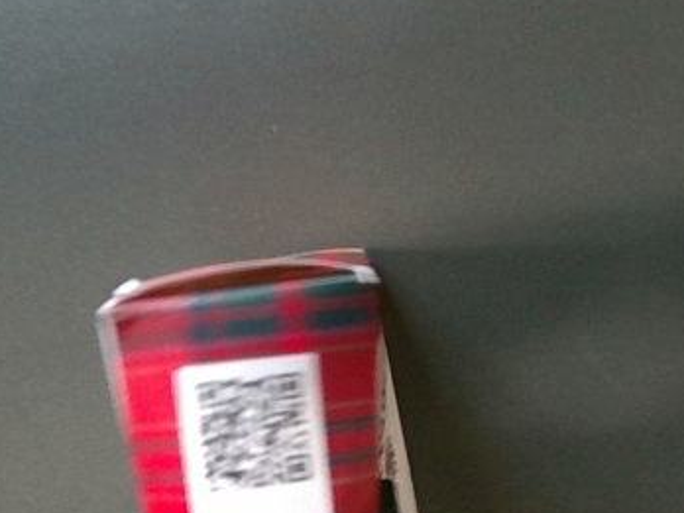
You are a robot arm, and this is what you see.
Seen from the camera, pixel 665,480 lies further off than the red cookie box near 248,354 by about 10 centimeters.
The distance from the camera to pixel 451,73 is 21 centimeters.
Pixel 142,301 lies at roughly 11 centimeters from the camera.
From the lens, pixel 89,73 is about 22 centimeters away.
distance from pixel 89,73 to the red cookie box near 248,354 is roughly 14 centimeters
